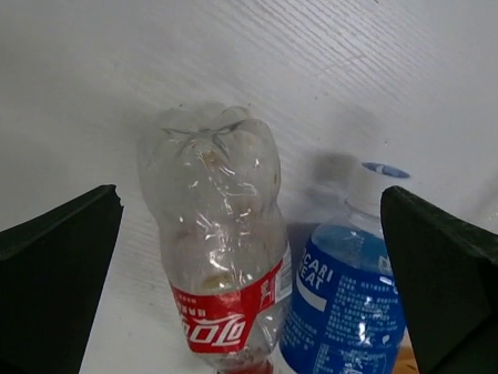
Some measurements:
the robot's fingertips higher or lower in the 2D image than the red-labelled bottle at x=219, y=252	higher
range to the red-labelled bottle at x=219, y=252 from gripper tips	4.7 centimeters
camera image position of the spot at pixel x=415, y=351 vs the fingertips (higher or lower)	lower
